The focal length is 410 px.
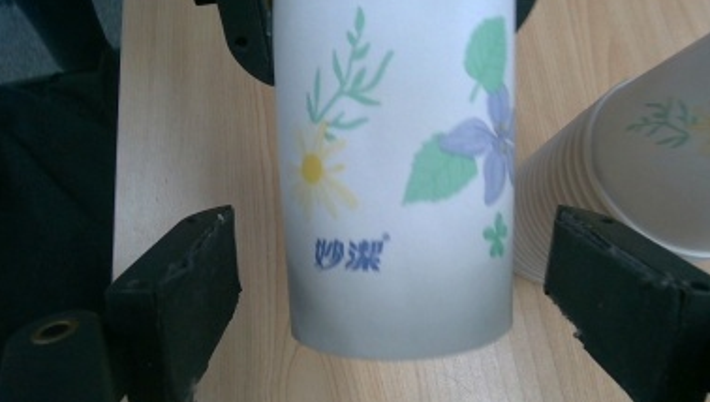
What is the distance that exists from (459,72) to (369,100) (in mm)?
15

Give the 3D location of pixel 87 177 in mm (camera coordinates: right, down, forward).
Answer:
(-187, -16, 284)

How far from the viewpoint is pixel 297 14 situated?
0.258 feet

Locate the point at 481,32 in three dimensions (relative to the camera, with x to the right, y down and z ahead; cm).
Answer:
(2.2, -2.9, 7.0)

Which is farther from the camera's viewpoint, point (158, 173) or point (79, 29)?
point (79, 29)

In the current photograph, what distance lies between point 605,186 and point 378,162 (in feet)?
0.350

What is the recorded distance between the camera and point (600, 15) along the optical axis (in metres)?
0.295

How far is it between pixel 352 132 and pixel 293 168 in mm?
15

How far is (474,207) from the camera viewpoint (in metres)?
0.078

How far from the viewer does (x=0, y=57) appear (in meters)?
0.976

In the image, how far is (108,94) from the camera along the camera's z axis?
35.2cm

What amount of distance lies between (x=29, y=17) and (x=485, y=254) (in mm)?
532

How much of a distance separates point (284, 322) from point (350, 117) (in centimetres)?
16.7

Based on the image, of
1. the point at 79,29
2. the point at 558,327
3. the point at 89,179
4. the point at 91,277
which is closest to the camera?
the point at 558,327

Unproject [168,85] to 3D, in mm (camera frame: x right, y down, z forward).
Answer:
(-118, -73, 258)

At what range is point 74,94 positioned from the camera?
35.8 cm

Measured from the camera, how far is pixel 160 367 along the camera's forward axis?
0.210 feet

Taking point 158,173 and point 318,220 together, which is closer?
point 318,220

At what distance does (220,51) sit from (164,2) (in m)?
0.057

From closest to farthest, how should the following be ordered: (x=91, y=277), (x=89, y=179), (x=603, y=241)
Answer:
(x=603, y=241) → (x=91, y=277) → (x=89, y=179)

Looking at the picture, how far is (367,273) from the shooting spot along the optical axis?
7.8cm

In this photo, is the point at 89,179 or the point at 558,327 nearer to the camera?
the point at 558,327

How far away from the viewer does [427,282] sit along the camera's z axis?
77 mm
